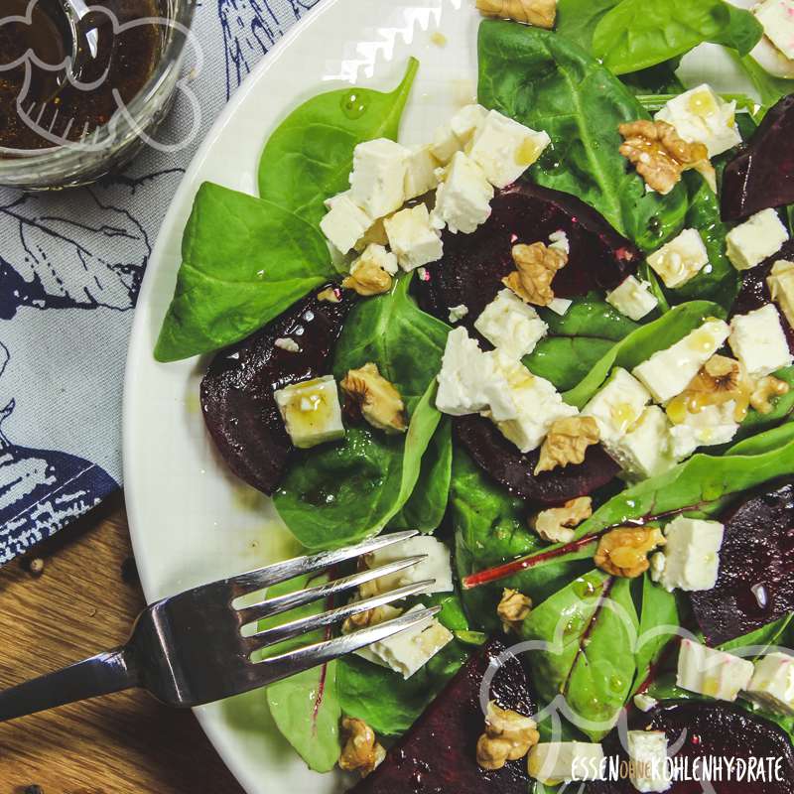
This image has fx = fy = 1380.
the walnut piece at pixel [663, 155] → the crumbled feta chunk at pixel [528, 404] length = 7.4 cm
camera-to-fork tine at pixel [309, 564] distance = 34.0 cm
the dark red beet slice at pixel [525, 225] range from camera = 35.4 cm
distance from camera to the baby spinach leaf at pixel [576, 125] = 36.0 cm
